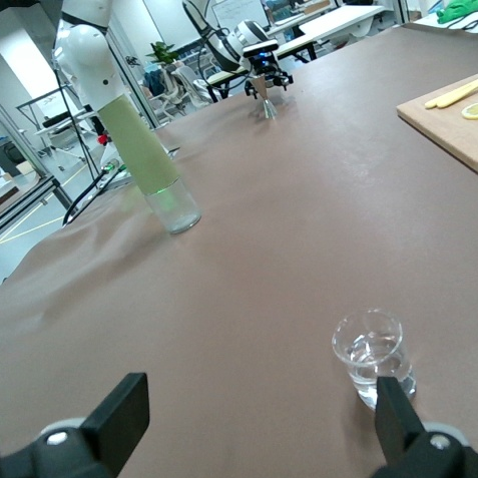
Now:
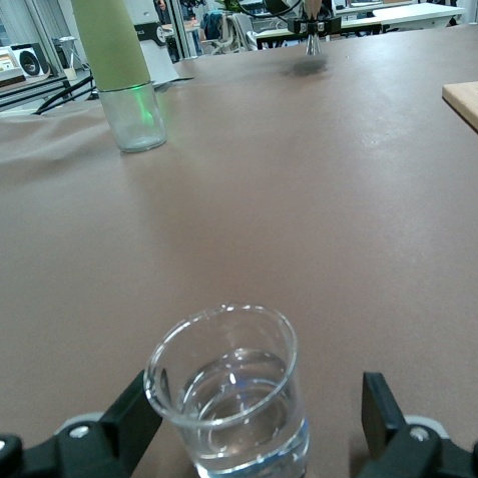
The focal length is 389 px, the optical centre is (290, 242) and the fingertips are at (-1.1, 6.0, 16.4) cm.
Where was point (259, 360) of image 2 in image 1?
[381, 336]
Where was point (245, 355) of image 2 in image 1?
[373, 334]
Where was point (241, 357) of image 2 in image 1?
[371, 336]
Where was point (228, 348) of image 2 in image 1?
[365, 331]
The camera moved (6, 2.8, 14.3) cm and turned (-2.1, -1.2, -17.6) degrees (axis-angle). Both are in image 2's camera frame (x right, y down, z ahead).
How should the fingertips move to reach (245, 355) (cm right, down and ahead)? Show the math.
Same point in image 1: (373, 334)
Lens distortion: small
Corrected for the turn = (373, 334) rotated by (2.1, 1.2, 17.6) degrees = (351, 341)
Disparity in x = 351 - 245 = 106 px
Pixels from centre = 351 - 290 = 61 px
Depth = (focal length · move right - pixels from centre · move ahead) / disparity = (389 · 6 - 61 · 14.3) / 106 = (2334 - 872.3) / 106 = 1461.7 / 106 = 13.8 cm
Right of the camera = (x - centre x) · depth / focal length = (245 - 290) · 13.8 / 389 = -1.6 cm
Down from the camera = (y - centre y) · depth / focal length = (355 - 242) · 13.8 / 389 = 4.0 cm
From the fingertips = (right, down, depth) - fingertips = (-1.6, 4.0, 13.8) - (-1.1, 6.0, 16.4) = (-0.5, -2.0, -2.6) cm
Would closing now pinch that exact spot? no
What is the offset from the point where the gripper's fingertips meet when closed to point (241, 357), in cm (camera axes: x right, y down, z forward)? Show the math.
Same point in image 1: (371, 336)
Lens distortion: small
Corrected for the turn = (371, 336) rotated by (2.1, 1.2, 17.6) degrees = (349, 343)
Disparity in x = 349 - 241 = 108 px
Pixels from centre = 349 - 290 = 59 px
Depth = (focal length · move right - pixels from centre · move ahead) / disparity = (389 · 6 - 59 · 14.3) / 108 = (2334 - 843.7) / 108 = 1490.3 / 108 = 13.8 cm
Right of the camera = (x - centre x) · depth / focal length = (241 - 290) · 13.8 / 389 = -1.7 cm
Down from the camera = (y - centre y) · depth / focal length = (357 - 242) · 13.8 / 389 = 4.1 cm
From the fingertips = (right, down, depth) - fingertips = (-1.7, 4.1, 13.8) - (-1.1, 6.0, 16.4) = (-0.6, -1.9, -2.6) cm
Would closing now pinch that exact spot? no
